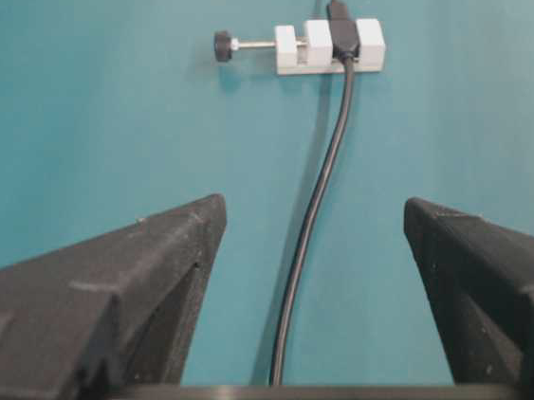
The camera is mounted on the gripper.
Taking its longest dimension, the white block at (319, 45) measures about 26 mm.
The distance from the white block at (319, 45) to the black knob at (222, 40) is 56 mm.
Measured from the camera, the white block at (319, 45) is 343 mm away.
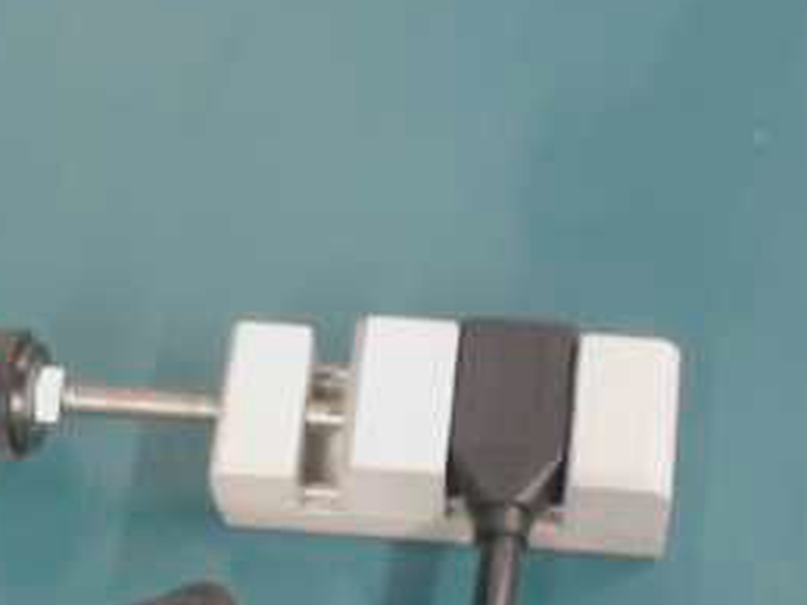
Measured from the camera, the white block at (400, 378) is 265 mm away.
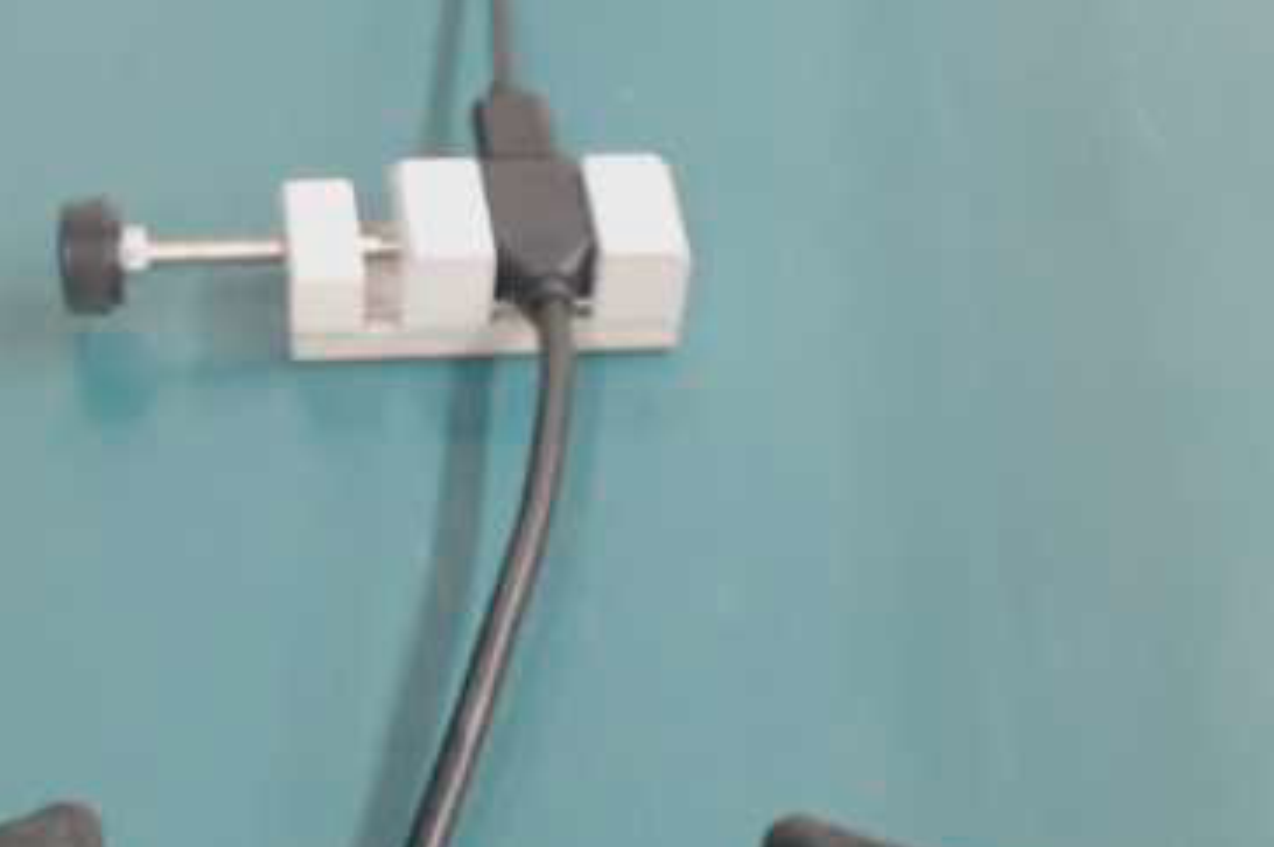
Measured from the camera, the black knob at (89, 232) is 346 mm away.
